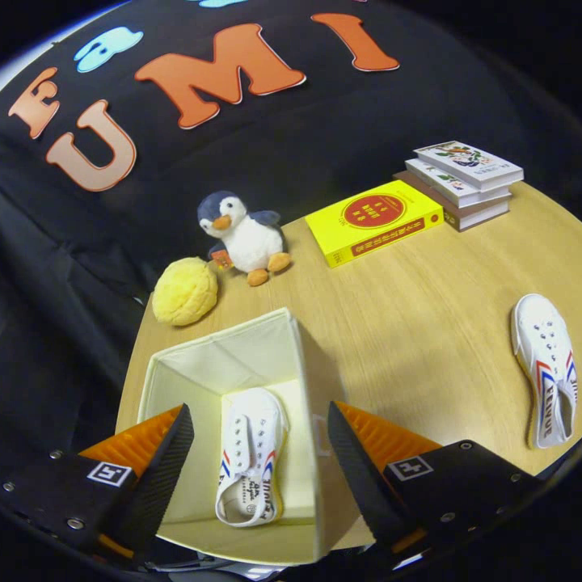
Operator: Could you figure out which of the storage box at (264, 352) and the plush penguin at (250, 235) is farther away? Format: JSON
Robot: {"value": "plush penguin"}
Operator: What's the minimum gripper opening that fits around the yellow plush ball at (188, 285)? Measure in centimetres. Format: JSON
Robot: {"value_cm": 13.6}
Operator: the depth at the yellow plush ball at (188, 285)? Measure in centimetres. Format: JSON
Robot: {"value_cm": 53.4}
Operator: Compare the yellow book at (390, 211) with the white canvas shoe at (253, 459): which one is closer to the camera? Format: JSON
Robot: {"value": "white canvas shoe"}
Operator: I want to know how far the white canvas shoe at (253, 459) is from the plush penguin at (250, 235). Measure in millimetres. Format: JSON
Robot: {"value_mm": 449}
